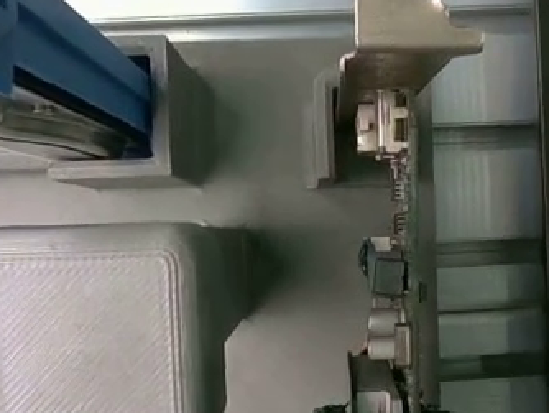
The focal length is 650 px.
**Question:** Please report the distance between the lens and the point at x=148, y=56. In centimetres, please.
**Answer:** Its depth is about 18.1cm.

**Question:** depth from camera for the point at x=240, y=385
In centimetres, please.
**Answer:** The camera is 21.4cm from the point at x=240, y=385.

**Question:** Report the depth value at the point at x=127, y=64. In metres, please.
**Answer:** Depth: 0.164m.

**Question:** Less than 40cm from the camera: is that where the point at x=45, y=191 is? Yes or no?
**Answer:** yes

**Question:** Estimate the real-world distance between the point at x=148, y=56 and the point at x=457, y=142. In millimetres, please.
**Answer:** Looks like 104mm.

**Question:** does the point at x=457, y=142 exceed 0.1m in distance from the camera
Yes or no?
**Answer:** yes

